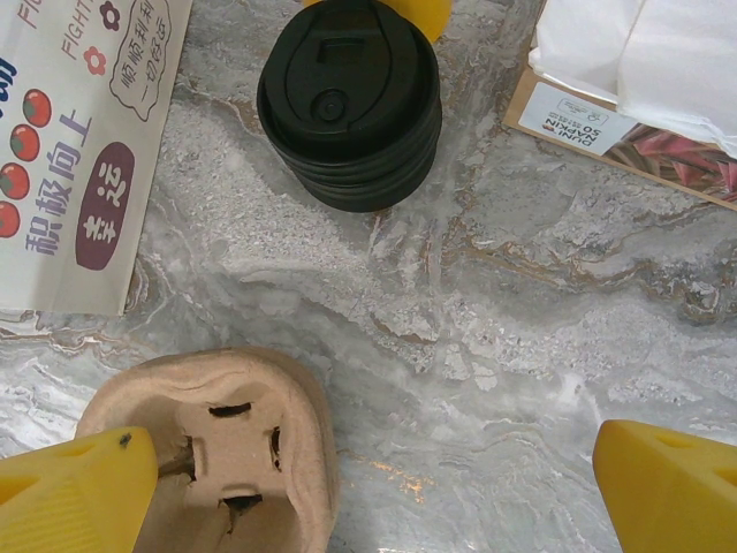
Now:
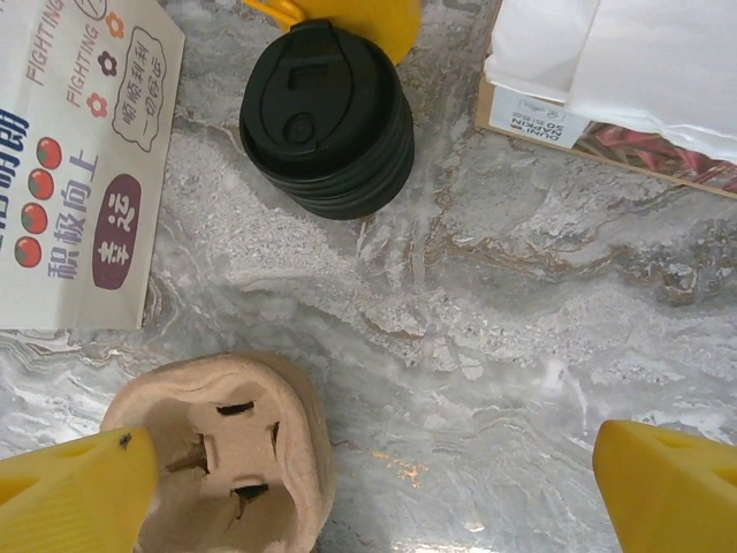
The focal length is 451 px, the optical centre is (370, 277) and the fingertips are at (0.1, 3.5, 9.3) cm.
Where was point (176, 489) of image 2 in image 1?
[159, 497]
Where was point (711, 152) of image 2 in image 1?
out of view
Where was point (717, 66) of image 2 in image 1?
out of view
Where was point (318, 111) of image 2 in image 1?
[351, 89]
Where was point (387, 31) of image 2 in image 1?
[420, 14]
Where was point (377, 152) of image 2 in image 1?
[410, 140]
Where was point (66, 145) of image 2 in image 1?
[57, 102]
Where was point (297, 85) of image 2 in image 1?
[328, 59]
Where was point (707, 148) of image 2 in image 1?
out of view
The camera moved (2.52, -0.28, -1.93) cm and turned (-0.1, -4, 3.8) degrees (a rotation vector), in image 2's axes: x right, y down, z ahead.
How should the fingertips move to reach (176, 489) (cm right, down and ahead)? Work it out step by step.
In image 1: (159, 497)
Lens distortion: small
Without the rotation = (159, 497) rotated by (0.1, 4, -3.8) degrees = (211, 502)
Parallax in x = 211 - 176 = 35 px
Pixels from centre = 211 - 370 = -159 px
Depth = (focal length × move right - pixels from centre × move ahead) / parallax = (451 × 2.52 - (-159) × (-1.93)) / 35 = (1136.52 - 306.87) / 35 = 829.65 / 35 = 23.7 cm
Right of the camera = (x - centre x) × depth / focal length = (176 - 370) × 23.7 / 451 = -10.2 cm
Down from the camera = (y - centre y) × depth / focal length = (489 - 277) × 23.7 / 451 = 11.1 cm
From the fingertips = (right, down, depth) - fingertips = (-10.2, 11.1, 23.7) - (0.1, 3.5, 9.3) = (-10.3, 7.6, 14.4) cm
Between the fingers? no
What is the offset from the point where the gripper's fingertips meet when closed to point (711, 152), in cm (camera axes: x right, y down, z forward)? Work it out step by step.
In image 1: out of view, so can't triangulate
Depth by eye ≈ 18.2 cm
Right of the camera = (x - centre x) × depth / focal length = (711 - 370) × 18.2 / 451 = 13.8 cm
Down from the camera = (y - centre y) × depth / focal length = (152 - 277) × 18.2 / 451 = -5.0 cm
From the fingertips = (right, down, depth) - fingertips = (13.8, -5.0, 18.2) - (0.1, 3.5, 9.3) = (13.7, -8.5, 8.9) cm
Between the fingers? no
